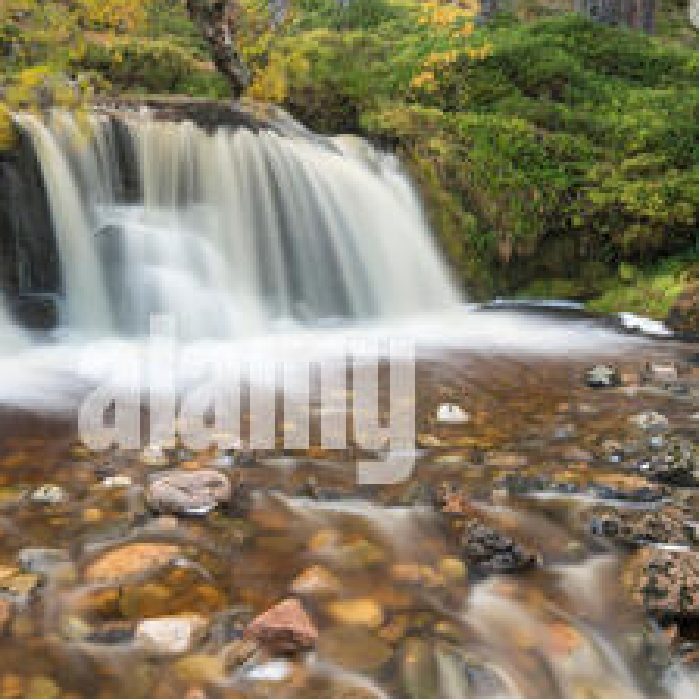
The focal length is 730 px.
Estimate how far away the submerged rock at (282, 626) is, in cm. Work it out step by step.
Edges: (245, 629), (318, 629)
Physical size ≈ 29.3 cm
Size in pixels = 318 - 245 = 73 px
Distance from the camera = focal length · physical size / size in pixels = 730 · 29.3 / 73 = 293.0 cm
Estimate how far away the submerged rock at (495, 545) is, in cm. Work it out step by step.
Edges: (462, 537), (537, 565)
Physical size ≈ 37.7 cm
Size in pixels = √((537 - 462)² + (565 - 537)²) = 80 px
Distance from the camera = focal length · physical size / size in pixels = 730 · 37.7 / 80 = 344.0 cm
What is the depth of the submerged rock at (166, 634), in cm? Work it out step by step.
Edges: (134, 638), (205, 629)
Physical size ≈ 29.4 cm
Size in pixels = √((205 - 134)² + (638 - 629)²) = 72 px
Distance from the camera = focal length · physical size / size in pixels = 730 · 29.4 / 72 = 298.1 cm
